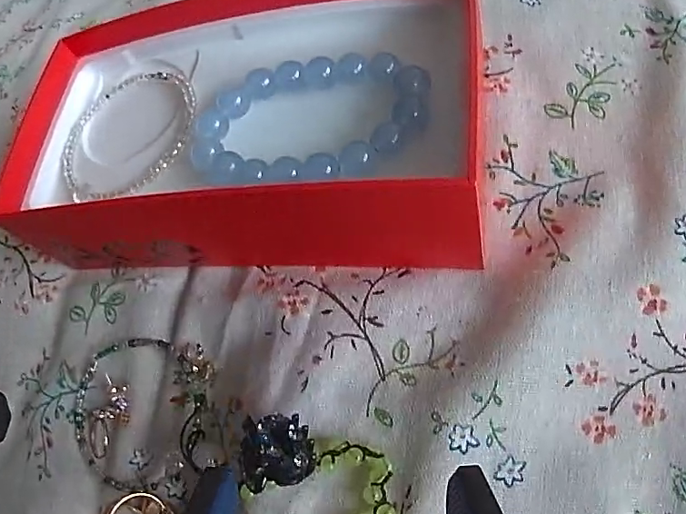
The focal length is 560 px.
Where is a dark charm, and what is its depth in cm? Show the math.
Pixel: (276, 448)
Opposite edges: (239, 460), (314, 442)
Apparent size = sqrt((314 - 239)^2 + (460 - 442)^2) = 77 px
Physical size: about 2.4 cm
Depth = focal length * physical size / apparent size = 560 * 2.4 / 77 = 17.5 cm
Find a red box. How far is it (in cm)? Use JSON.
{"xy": [271, 222], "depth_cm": 16.7}
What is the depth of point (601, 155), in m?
0.185
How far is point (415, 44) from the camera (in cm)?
16.5
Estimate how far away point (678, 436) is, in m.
0.154
